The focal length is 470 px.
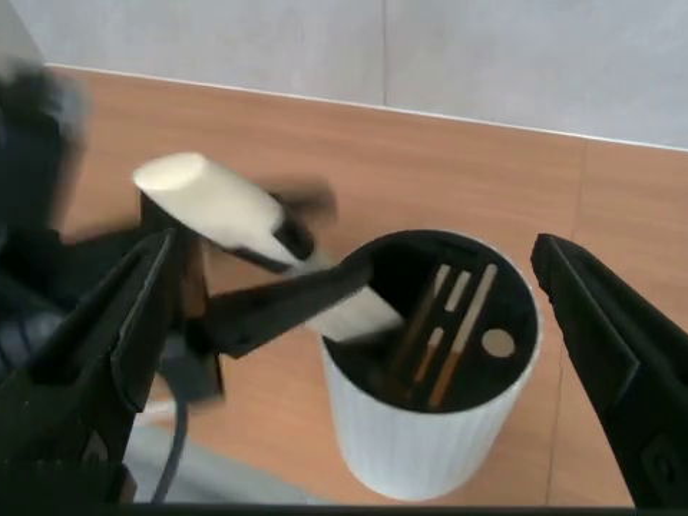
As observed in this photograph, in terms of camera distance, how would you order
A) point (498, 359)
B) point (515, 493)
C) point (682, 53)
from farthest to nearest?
point (682, 53)
point (515, 493)
point (498, 359)

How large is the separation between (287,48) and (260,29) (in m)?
0.053

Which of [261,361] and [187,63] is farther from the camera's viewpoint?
[187,63]

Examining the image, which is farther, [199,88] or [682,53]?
[199,88]

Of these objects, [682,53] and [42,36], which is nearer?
[682,53]

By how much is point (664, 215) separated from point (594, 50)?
0.233m

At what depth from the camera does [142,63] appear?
0.915m

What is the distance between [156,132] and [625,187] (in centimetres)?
78.3

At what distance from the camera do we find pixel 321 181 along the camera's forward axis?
0.728m

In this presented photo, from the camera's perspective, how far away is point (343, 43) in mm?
723

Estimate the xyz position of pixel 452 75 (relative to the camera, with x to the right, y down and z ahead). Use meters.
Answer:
(0.159, -0.270, 0.697)

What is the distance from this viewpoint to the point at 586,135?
2.254 feet

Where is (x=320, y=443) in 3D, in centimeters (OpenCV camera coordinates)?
(-2.4, 18.4, 45.8)

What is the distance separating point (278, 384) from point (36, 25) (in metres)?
0.953

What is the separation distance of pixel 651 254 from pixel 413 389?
45.1 centimetres

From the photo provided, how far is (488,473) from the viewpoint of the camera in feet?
1.414

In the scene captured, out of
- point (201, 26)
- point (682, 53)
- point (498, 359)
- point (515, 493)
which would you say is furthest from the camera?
point (201, 26)

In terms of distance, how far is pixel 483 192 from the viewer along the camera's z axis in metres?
0.685

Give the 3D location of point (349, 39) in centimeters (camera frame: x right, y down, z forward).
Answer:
(0.7, -33.4, 71.4)

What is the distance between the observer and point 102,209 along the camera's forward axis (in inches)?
29.53

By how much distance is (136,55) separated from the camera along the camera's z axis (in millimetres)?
904

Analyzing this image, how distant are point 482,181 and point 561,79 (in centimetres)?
16.8

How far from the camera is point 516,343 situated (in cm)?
30.3
